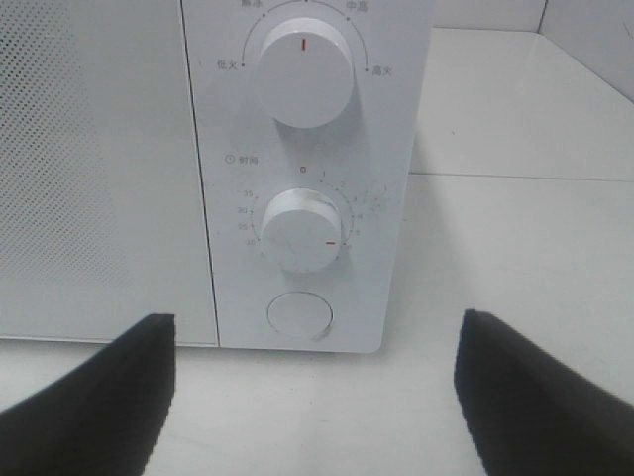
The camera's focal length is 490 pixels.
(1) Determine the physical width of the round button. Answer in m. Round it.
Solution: 0.03 meters
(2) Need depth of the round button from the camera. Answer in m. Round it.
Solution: 0.27 meters
